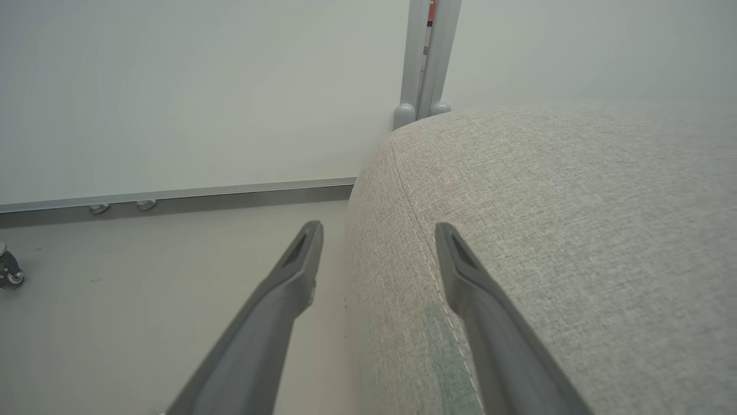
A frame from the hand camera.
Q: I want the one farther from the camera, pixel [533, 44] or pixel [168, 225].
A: pixel [168, 225]
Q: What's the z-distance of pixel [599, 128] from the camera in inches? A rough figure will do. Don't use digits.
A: eight inches
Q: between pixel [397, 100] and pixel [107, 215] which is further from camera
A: pixel [107, 215]
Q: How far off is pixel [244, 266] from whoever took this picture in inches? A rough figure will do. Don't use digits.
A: twenty inches
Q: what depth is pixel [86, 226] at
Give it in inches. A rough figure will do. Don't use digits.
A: twenty-two inches
